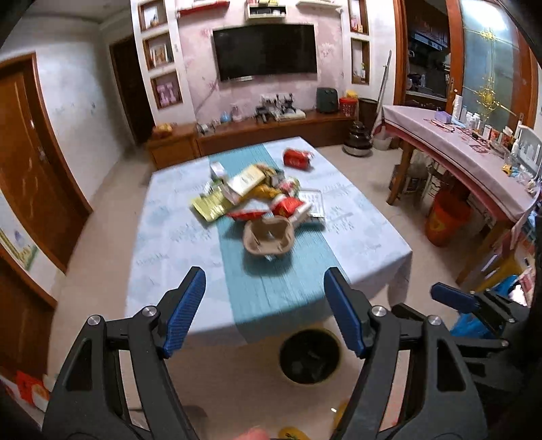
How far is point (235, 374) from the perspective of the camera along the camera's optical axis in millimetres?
736

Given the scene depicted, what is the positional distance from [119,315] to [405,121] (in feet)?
7.35

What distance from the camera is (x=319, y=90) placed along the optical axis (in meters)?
2.16

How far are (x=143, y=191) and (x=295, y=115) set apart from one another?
6.114ft

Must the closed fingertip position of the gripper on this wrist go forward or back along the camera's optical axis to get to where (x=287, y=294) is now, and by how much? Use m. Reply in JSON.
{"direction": "forward", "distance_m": 0.249}

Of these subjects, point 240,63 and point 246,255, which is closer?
point 246,255

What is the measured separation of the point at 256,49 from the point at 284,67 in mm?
405

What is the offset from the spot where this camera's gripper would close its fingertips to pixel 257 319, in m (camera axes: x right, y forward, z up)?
(-0.016, 0.219, -0.155)

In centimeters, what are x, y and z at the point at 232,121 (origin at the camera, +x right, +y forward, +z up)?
(-40.0, 223.5, 109.7)

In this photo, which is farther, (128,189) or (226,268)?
(128,189)

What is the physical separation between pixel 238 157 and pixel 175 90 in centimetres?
185.4

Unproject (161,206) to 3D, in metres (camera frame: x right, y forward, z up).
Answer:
(-0.339, 0.614, 0.028)

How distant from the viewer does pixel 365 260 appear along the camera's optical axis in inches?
16.59

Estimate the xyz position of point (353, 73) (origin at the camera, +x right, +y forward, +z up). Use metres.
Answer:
(1.195, 2.205, 1.957)

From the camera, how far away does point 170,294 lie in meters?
0.09

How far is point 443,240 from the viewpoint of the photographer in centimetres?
112.1

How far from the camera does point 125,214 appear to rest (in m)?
1.72

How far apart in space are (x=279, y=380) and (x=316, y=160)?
0.94 metres

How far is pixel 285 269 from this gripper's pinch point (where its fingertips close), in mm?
304

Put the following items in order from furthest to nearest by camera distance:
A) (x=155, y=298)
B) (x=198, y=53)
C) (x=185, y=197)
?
(x=198, y=53), (x=185, y=197), (x=155, y=298)

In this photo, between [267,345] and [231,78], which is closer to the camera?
[267,345]

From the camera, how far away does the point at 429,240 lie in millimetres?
1215

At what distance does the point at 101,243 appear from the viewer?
1451mm

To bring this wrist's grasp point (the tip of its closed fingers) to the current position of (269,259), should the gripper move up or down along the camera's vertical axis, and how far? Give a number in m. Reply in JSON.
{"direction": "down", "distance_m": 0.059}

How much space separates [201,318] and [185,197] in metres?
0.41

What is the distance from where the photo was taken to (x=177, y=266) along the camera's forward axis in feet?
1.46

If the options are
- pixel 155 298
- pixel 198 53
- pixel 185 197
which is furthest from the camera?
pixel 198 53
